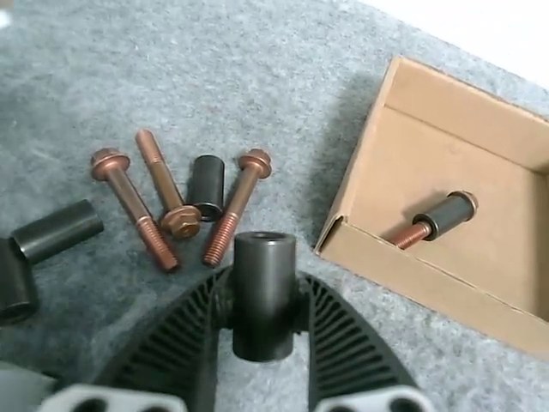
<question>how far is it the upright sleeve @ (263, 262) to the spot at pixel (109, 269)
A rough figure will do.</question>
<answer>100 millimetres</answer>
<question>What depth would a depth sensor at the camera report for the bolts @ (135, 209)? A rough figure will do.</question>
<answer>190 millimetres</answer>
<question>What's the distance from my viewpoint to the upright sleeve @ (263, 262)? A rough figure will do.</question>
<answer>114 millimetres</answer>
<question>What is the depth value of the spot at pixel (25, 96)? A rough figure will do.</question>
<answer>221 millimetres</answer>
<question>Which would the camera see as farther away: the spot at pixel (357, 129) or the spot at pixel (491, 383)?</question>
<answer>the spot at pixel (357, 129)</answer>
<question>How far does the camera sit from the spot at pixel (304, 78)? A rough figure will do.</question>
<answer>292 millimetres</answer>
<question>As seen in the photo, which lies farther from the camera: the spot at pixel (88, 137) or the spot at pixel (109, 269)?</question>
<answer>the spot at pixel (88, 137)</answer>
<question>In this picture, how far from the camera is the spot at pixel (169, 39)? A rough figure will do.</question>
<answer>279 millimetres</answer>
